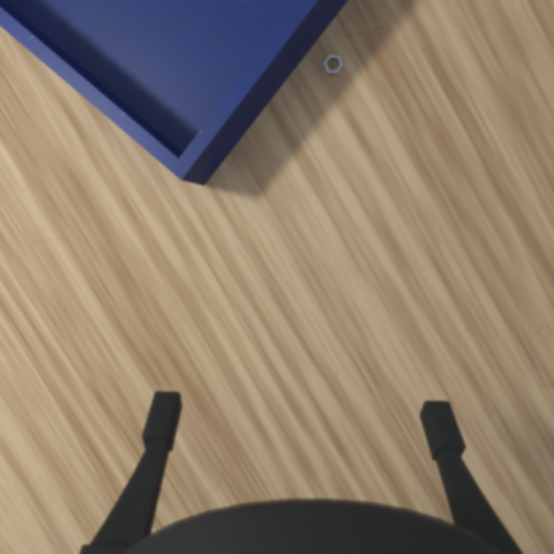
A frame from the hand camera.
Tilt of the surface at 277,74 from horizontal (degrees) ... 90
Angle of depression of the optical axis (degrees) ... 80
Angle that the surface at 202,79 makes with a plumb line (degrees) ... 90
